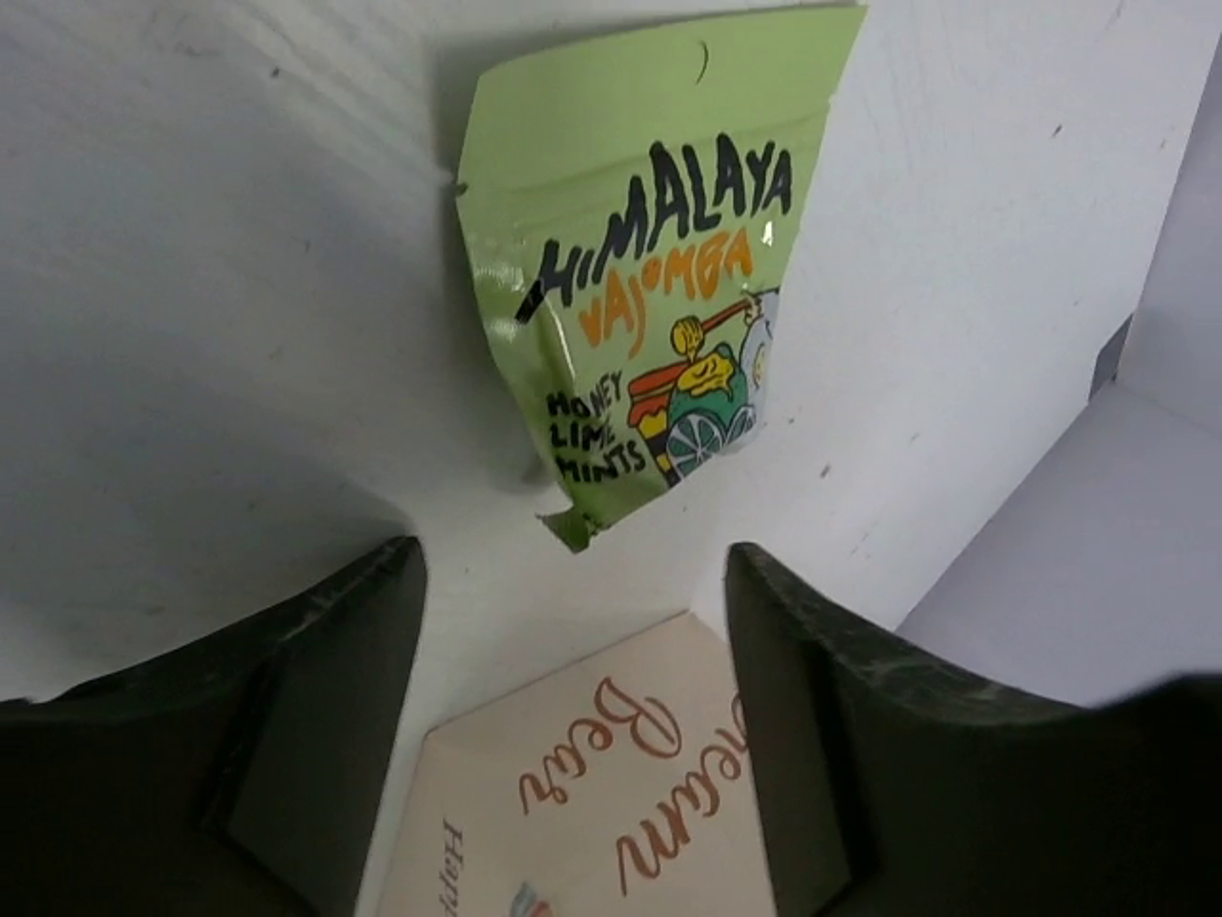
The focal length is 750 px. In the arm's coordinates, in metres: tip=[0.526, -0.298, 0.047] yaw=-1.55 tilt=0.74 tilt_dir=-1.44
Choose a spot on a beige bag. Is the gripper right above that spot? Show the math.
Beige bag: pixel (592, 793)
Spot straight below the gripper: (545, 527)
Offset right in the image: about -0.009 m, ignoring height (the point only appears right of the landing spot because of the viewpoint)
Offset up in the image: about -0.085 m
Image right, in the arm's axes = (cos(yaw), sin(yaw)) = (cos(-1.55), sin(-1.55)) = (0.021, -1.000)
Image up, in the arm's axes = (-sin(yaw), cos(yaw)) = (1.000, 0.021)
Move = offset right * image right + offset up * image up = -0.009 * (0.021, -1.000) + (-0.085) * (1.000, 0.021) = (-0.085, 0.007) m
Goal = tip + move = (0.526, -0.298) + (-0.085, 0.007) = (0.441, -0.291) m
Distance to move = sqrt((-0.085)^2 + 0.007^2) = 0.085 m
Lined up (within 0.02 m)? 0.085 >= 0.02, so no
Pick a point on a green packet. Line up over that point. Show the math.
Green packet: pixel (638, 167)
Spot straight below the gripper: (545, 527)
Offset right in the image: about 0.029 m
Offset up in the image: about 0.064 m
Image right, in the arm's axes = (cos(yaw), sin(yaw)) = (cos(-1.55), sin(-1.55)) = (0.021, -1.000)
Image up, in the arm's axes = (-sin(yaw), cos(yaw)) = (1.000, 0.021)
Move = offset right * image right + offset up * image up = 0.029 * (0.021, -1.000) + 0.064 * (1.000, 0.021) = (0.065, -0.028) m
Goal = tip + move = (0.526, -0.298) + (0.065, -0.028) = (0.591, -0.326) m
Distance to move = sqrt(0.065^2 + (-0.028)^2) = 0.071 m
Lined up before moving (within 0.02 m)? 0.071 >= 0.02, so no
